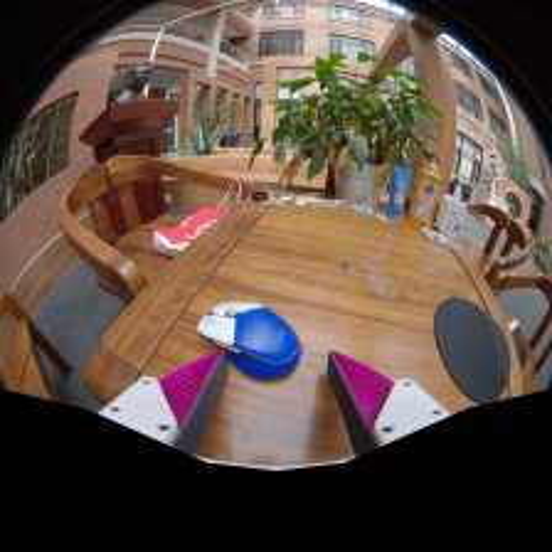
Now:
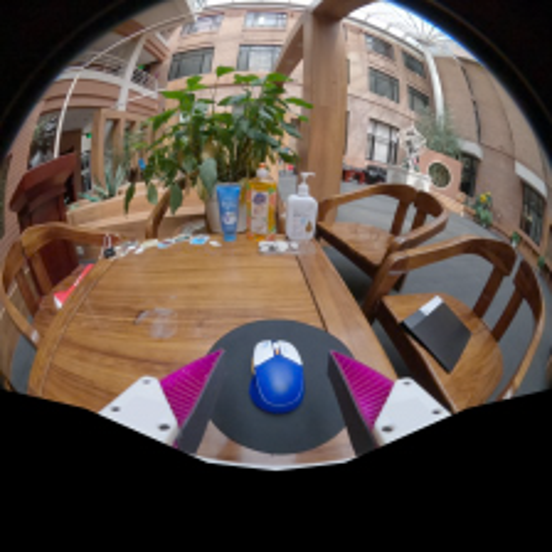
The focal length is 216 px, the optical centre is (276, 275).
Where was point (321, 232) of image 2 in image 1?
hidden
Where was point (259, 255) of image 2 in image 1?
[427, 240]
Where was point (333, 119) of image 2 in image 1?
[446, 129]
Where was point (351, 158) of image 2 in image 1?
hidden
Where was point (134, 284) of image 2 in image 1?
[317, 234]
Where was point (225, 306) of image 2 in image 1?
[427, 279]
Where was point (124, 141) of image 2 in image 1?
[215, 107]
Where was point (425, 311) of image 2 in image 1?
[510, 328]
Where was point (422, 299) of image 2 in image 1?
[508, 317]
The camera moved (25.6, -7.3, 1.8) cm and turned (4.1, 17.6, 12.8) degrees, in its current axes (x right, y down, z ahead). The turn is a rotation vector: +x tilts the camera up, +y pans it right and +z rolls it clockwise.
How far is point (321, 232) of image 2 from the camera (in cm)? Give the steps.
Same point in image 1: hidden, so can't triangulate
Estimated depth: about 125.6 cm
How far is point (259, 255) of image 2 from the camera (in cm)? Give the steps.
Same point in image 1: (427, 240)
Lens distortion: too large to triangulate
Estimated depth: about 55.0 cm
